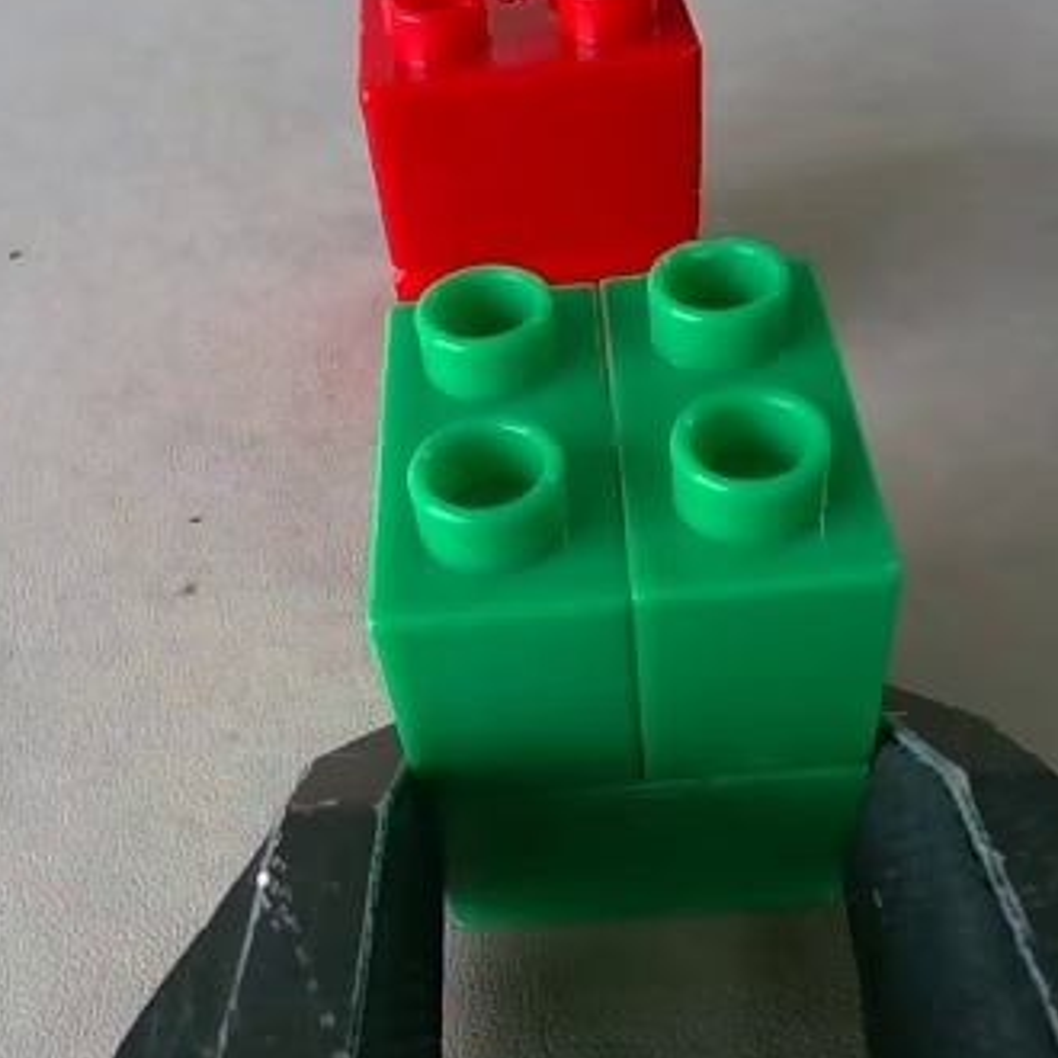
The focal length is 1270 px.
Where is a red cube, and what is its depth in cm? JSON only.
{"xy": [527, 59], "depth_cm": 12.0}
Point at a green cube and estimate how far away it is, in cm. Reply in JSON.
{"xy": [498, 610], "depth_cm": 7.9}
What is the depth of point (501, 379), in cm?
9.0
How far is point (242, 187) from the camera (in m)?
0.186
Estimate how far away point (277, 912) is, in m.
0.074
